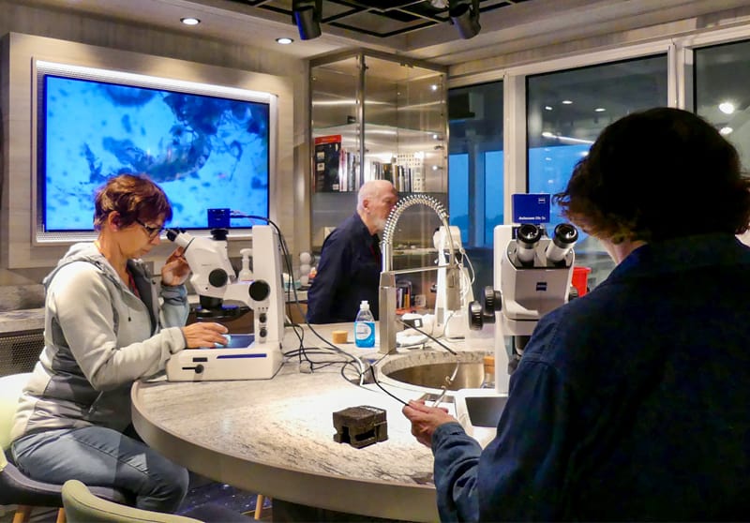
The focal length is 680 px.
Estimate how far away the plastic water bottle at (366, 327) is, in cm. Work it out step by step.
Edge pixels: (364, 300), (364, 348)
Real size ~ 18.0 cm
Apparent size = 348 - 300 = 48 px
Distance = focal length * real size / apparent size = 680 * 18.0 / 48 = 255.0 cm
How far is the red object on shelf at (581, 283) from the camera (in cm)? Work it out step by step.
Edge pixels: (582, 266), (578, 297)
Real size ~ 9.5 cm
Apparent size = sqrt((582 - 578)**2 + (297 - 266)**2) = 31 px
Distance = focal length * real size / apparent size = 680 * 9.5 / 31 = 208.4 cm
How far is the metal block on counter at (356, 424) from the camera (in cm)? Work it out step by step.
Edge pixels: (333, 427), (387, 427)
Real size ~ 11.7 cm
Apparent size = 387 - 333 = 54 px
Distance = focal length * real size / apparent size = 680 * 11.7 / 54 = 147.3 cm
